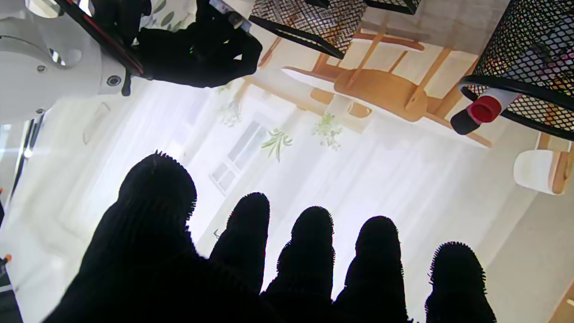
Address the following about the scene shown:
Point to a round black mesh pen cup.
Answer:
(571, 41)

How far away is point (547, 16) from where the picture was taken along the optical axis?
0.177 m

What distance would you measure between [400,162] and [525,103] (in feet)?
0.754

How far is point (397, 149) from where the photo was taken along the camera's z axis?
1.476 feet

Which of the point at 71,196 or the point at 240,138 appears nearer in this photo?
the point at 240,138

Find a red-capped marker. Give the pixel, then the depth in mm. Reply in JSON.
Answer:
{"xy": [482, 109], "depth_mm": 176}

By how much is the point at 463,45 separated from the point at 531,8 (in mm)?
259

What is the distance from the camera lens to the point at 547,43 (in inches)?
6.74

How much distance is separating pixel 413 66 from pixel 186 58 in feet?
1.074

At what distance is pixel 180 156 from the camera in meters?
0.802

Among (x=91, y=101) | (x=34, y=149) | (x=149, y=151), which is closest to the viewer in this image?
(x=149, y=151)

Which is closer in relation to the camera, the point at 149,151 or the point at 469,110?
the point at 469,110

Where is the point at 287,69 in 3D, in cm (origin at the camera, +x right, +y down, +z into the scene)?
(0.1, -19.0, 66.8)

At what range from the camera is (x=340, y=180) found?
48.5 cm

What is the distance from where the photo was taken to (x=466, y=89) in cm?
20.8

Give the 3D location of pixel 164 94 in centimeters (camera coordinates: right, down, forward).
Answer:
(-33.6, -18.6, 90.3)

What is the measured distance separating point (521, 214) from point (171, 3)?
3.420 ft

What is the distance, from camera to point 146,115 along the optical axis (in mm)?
921

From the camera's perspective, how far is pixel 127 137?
0.937 m
